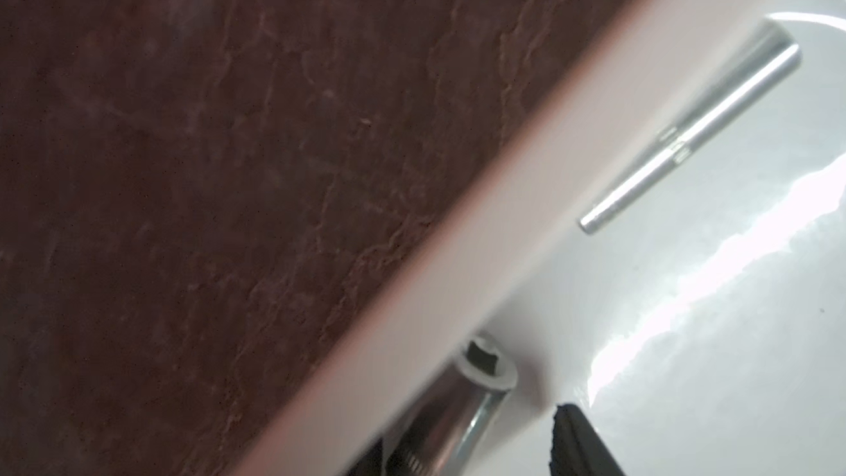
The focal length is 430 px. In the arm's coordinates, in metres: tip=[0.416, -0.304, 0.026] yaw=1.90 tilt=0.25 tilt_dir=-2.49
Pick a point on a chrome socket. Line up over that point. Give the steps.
Chrome socket: at (447, 441)
Going straight down, the gripper lands at: (466, 427)
Offset right in the picture: about -0.003 m
Offset up in the picture: about 0.003 m
Picture right, in the arm's axes = (cos(yaw), sin(yaw)) = (cos(1.90), sin(1.90)) = (-0.323, 0.946)
Picture up, in the arm's axes = (-sin(yaw), cos(yaw)) = (-0.946, -0.323)
Move = offset right * picture right + offset up * picture up = -0.003 * (-0.323, 0.946) + 0.003 * (-0.946, -0.323) = (-0.002, -0.004) m
Target = tip + move = (0.416, -0.304) + (-0.002, -0.004) = (0.414, -0.308) m
Length of the move = sqrt((-0.002)^2 + (-0.004)^2) = 0.004 m
Lined up before the move (within 0.02 m)? 0.004 < 0.02, so yes
